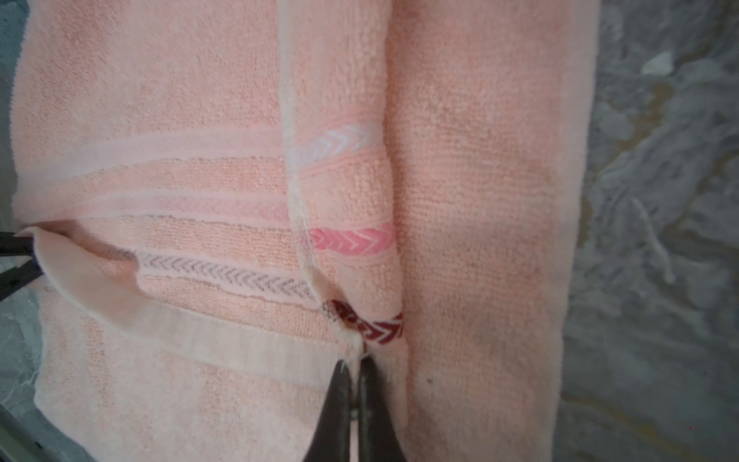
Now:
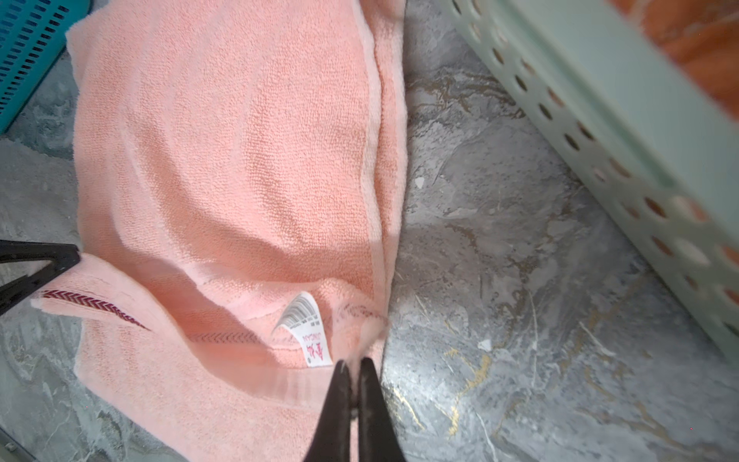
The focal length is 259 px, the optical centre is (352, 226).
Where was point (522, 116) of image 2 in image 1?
out of view
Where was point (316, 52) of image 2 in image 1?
out of view
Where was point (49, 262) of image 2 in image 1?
moved
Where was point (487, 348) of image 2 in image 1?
[665, 68]
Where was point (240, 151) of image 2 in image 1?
out of view
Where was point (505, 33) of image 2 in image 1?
out of view
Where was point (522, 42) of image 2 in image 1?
out of view
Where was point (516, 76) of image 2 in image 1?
out of view
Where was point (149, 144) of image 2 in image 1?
out of view
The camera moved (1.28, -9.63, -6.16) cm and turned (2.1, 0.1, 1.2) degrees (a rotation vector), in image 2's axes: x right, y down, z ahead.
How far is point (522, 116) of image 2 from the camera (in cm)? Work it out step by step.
In image 1: out of view, so can't triangulate
Estimated depth ≈ 12.6 cm
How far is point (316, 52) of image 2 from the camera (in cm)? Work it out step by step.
In image 1: out of view, so can't triangulate
Estimated depth ≈ 15.7 cm
